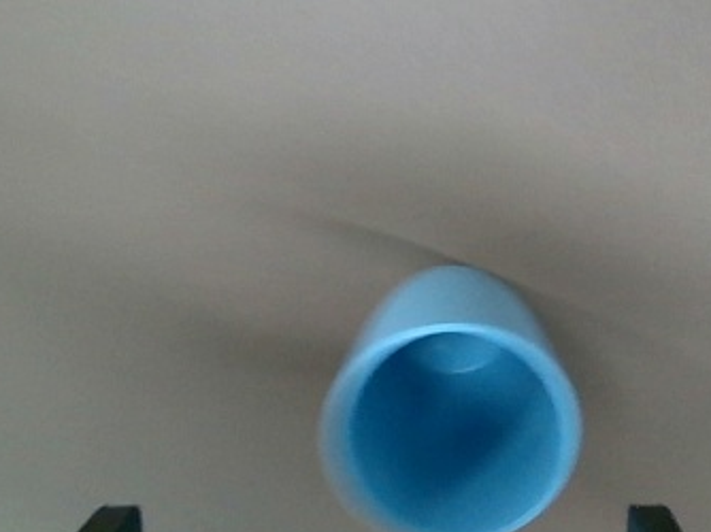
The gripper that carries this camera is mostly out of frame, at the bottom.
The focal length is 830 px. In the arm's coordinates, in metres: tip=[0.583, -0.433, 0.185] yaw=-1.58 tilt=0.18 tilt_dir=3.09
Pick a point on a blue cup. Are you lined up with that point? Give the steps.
Blue cup: pixel (452, 407)
Going straight down, the gripper lands at: (416, 243)
Error right in the image ≈ 0.014 m
Error up in the image ≈ -0.055 m
Image right, in the arm's axes = (cos(yaw), sin(yaw)) = (cos(-1.58), sin(-1.58)) = (-0.009, -1.000)
Image up, in the arm's axes = (-sin(yaw), cos(yaw)) = (1.000, -0.009)
Move = error right × image right + error up × image up = 0.014 × (-0.009, -1.000) + (-0.055) × (1.000, -0.009) = (-0.055, -0.014) m
Goal = tip + move = (0.583, -0.433) + (-0.055, -0.014) = (0.528, -0.447) m
Distance to move = √((-0.055)² + (-0.014)²) = 0.057 m
Lined up (within 0.02 m)? 0.057 ≥ 0.02, so no
